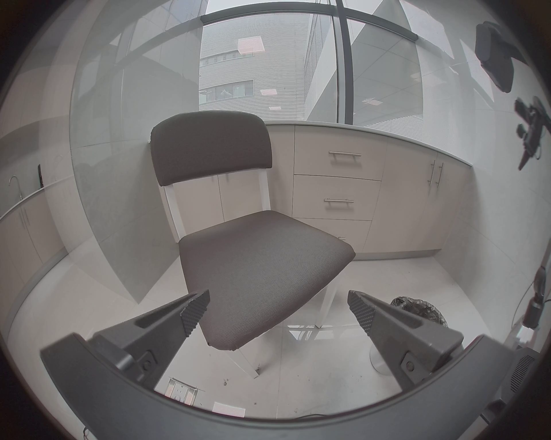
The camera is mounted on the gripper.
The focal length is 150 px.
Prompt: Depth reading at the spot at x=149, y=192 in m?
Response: Somewhere near 0.68 m.

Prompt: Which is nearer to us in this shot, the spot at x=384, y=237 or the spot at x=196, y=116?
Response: The spot at x=196, y=116, by the look of it.

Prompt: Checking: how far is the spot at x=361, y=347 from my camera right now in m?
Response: Around 0.45 m.

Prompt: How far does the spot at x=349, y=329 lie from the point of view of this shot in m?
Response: Depth: 0.53 m.

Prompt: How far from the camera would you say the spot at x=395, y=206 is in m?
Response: 0.69 m or so.

